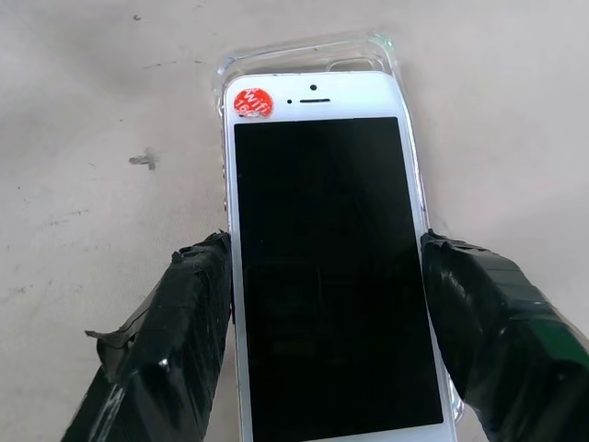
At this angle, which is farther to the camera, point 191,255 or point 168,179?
point 168,179

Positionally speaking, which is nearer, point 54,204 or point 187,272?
point 187,272

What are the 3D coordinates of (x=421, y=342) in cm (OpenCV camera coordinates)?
(3.4, 3.1, 9.2)

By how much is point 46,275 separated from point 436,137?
0.424 ft

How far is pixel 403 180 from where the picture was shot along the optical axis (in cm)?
10.5

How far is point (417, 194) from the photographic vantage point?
0.104 meters

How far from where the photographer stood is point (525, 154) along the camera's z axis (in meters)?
0.122

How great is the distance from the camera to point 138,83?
0.118m

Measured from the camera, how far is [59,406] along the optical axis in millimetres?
96

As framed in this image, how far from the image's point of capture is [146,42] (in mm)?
121

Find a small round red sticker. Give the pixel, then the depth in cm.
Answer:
(253, 102), 10.7 cm

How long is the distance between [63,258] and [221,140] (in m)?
0.059

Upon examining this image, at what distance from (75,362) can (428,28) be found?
0.158 meters

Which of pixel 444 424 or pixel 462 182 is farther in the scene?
pixel 462 182

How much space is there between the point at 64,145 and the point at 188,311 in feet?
0.272

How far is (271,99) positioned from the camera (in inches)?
4.24

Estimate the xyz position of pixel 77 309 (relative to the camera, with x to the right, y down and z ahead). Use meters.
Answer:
(-0.061, 0.026, 0.102)

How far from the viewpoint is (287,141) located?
0.105 m
